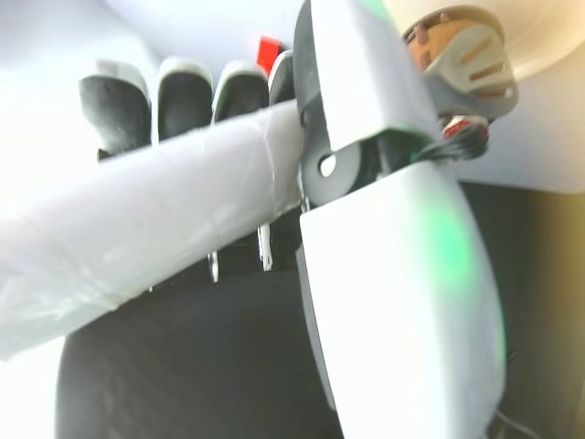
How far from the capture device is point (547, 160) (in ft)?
1.24

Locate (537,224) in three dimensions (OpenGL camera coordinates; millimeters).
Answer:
(424, 20, -490)

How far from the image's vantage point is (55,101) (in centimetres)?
21.8

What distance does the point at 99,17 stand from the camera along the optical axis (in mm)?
220

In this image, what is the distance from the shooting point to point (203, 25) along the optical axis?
22.6 cm

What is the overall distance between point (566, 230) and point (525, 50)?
1.460ft

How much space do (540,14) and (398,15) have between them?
84 mm

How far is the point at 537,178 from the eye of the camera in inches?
17.47

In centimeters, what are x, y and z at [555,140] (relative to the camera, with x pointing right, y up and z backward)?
(30.1, 11.1, -31.9)

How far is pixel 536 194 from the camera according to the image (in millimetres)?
490

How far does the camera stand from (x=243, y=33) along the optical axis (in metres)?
0.23

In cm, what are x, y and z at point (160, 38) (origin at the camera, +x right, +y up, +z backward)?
(-12.0, 17.7, -25.2)

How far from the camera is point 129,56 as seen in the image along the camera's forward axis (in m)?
0.26

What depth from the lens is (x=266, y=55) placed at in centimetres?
23.6

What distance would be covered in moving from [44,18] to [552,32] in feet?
1.13
